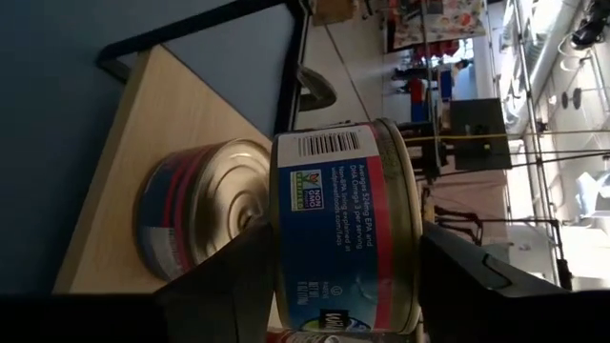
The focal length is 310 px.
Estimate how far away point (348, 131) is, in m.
0.108
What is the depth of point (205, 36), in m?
0.270
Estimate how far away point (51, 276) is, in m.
0.158
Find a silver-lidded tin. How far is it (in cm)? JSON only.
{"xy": [204, 195], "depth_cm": 14.2}
